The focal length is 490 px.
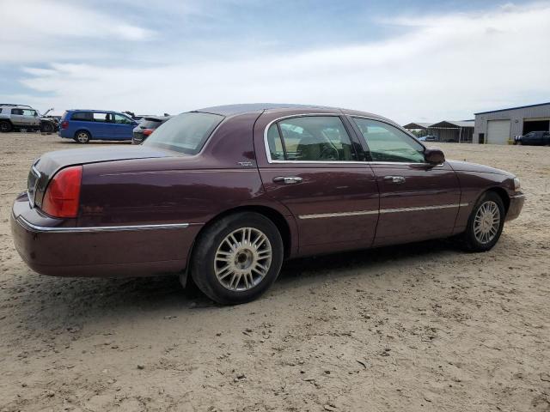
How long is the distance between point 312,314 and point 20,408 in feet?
6.27

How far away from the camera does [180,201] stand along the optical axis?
10.9ft

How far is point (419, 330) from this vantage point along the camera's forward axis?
3258mm

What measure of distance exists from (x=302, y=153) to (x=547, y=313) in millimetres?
2176

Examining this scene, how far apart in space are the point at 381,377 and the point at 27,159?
48.1 feet

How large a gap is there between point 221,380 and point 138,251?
3.49ft

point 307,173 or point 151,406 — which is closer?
point 151,406

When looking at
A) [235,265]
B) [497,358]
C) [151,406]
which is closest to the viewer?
[151,406]

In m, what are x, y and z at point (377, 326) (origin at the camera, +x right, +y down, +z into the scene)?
(0.70, 0.82, 3.33)

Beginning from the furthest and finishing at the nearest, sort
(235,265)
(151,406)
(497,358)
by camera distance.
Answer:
(235,265) > (497,358) > (151,406)

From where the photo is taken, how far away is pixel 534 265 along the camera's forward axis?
4.72 metres

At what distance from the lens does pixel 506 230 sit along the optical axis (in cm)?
618

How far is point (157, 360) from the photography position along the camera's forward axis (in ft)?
9.33

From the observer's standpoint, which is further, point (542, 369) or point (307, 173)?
point (307, 173)

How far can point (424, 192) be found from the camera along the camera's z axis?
4.57 meters

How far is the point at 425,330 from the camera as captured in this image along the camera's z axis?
3.26m

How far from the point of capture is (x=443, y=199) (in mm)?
4734

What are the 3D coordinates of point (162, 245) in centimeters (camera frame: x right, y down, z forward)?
(-75, 26, 329)

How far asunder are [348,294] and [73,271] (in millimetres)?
2055

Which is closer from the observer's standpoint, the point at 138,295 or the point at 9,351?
the point at 9,351

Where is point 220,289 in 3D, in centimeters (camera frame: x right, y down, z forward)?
(-39, 60, 353)

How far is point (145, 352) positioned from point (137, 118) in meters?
33.4

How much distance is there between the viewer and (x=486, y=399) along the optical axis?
249cm
